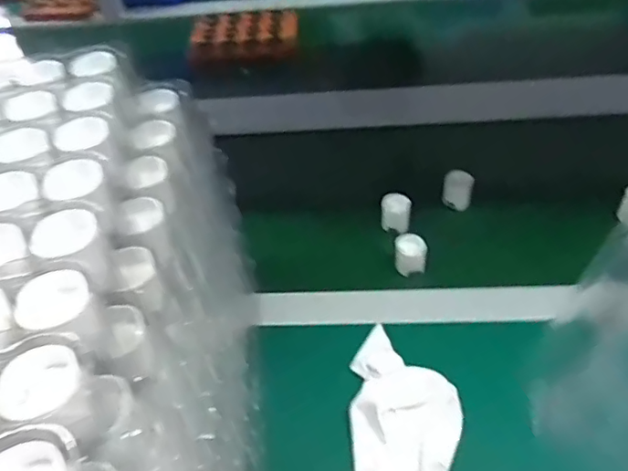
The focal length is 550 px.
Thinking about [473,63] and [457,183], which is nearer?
[457,183]

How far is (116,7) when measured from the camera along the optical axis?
41.49 inches

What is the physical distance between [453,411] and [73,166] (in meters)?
0.36

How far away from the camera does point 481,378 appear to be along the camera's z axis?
0.47 metres

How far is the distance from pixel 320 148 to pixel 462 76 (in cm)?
52.1

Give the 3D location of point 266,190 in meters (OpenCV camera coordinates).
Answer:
(-0.085, -0.080, 0.983)

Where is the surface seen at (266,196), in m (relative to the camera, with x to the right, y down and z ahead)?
(-0.084, -0.069, 0.987)

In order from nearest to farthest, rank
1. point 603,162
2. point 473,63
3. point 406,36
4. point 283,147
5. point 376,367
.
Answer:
point 376,367
point 603,162
point 283,147
point 473,63
point 406,36

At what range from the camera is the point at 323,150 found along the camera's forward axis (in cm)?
93.0

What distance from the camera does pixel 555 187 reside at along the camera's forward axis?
2.290 feet

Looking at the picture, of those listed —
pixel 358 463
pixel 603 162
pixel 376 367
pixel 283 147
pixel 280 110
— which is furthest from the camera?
pixel 283 147

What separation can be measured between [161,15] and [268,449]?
86.5cm

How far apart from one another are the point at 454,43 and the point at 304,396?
0.95 metres

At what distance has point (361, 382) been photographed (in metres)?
0.52

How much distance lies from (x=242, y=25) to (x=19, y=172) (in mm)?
788

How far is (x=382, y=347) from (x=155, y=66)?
0.82 m

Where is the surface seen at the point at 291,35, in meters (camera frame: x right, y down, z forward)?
(-0.039, -0.350, 0.965)

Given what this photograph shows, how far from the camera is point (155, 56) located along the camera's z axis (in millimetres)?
1093

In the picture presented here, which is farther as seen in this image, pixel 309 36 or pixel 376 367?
pixel 309 36

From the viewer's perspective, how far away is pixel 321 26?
1.57 m

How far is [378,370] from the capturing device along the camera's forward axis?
0.50m

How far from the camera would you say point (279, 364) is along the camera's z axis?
51.6 cm

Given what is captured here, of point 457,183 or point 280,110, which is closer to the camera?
point 457,183
